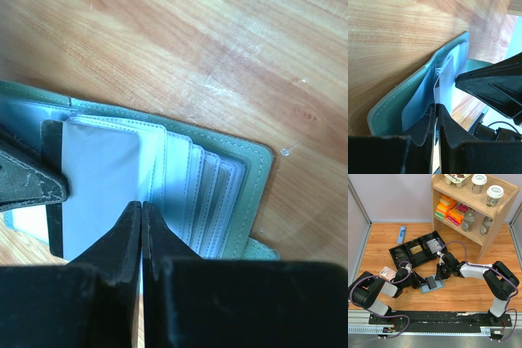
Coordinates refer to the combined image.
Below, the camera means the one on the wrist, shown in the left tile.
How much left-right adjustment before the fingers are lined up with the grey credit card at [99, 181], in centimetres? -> Looks like 1.6 centimetres left.
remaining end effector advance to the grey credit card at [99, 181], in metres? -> About 0.016 metres along the axis.
